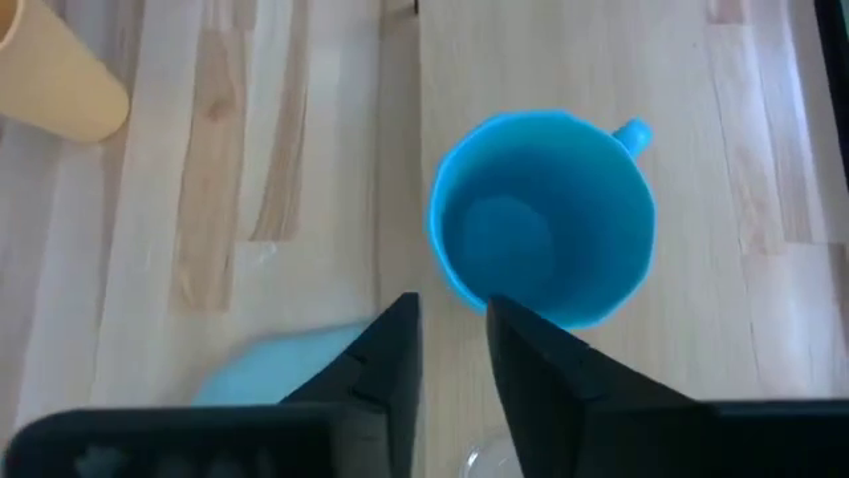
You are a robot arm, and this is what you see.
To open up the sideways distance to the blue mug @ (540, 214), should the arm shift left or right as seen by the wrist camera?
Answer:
Left.
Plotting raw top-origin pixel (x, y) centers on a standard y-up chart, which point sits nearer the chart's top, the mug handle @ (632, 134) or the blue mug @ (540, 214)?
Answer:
The blue mug.
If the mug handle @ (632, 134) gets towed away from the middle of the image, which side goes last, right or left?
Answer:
Left.
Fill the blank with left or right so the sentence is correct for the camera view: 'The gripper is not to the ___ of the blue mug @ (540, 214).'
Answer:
Right.
